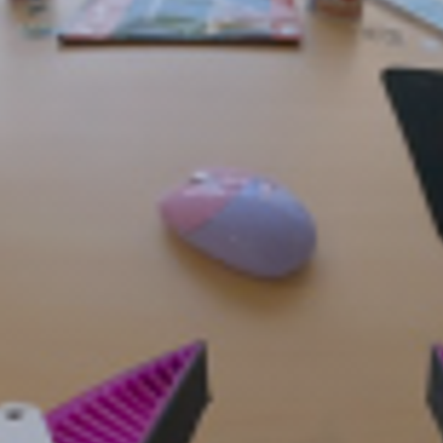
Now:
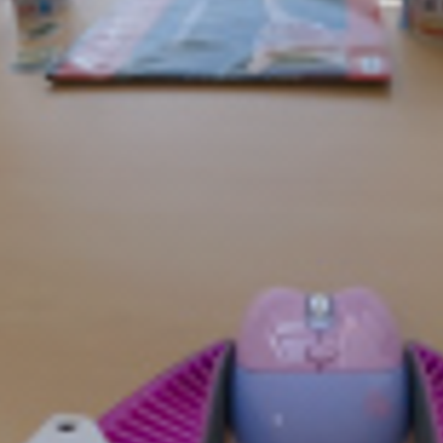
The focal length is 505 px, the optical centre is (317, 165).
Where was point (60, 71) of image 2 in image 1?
[68, 34]
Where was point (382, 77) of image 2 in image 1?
[295, 38]
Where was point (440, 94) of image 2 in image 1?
[335, 49]
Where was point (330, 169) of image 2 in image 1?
[265, 88]
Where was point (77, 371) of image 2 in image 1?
[124, 189]
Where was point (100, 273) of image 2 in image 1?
[129, 142]
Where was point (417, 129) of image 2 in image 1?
[319, 68]
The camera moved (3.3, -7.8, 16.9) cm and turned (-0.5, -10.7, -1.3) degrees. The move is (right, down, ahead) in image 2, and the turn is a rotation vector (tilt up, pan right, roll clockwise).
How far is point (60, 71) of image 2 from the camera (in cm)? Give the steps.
Same point in image 1: (68, 34)
Lens distortion: too large to triangulate
Depth ~ 37.6 cm
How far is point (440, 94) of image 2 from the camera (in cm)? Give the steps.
Same point in image 1: (335, 49)
Lens distortion: small
With the camera's turn undone = (335, 49) rotated by (0.5, 10.7, 1.3) degrees = (434, 43)
Shift in y = 43 - 94 = -51 px
Pixels from centre = 43 - 165 = -122 px
Depth = (focal length * move down - pixels from centre * move ahead) / shift = (505 * (-7.8) - (-122) * 16.9) / (-51) = (-3939 - (-2061.8)) / (-51) = -1877.2 / (-51) = 36.8 cm
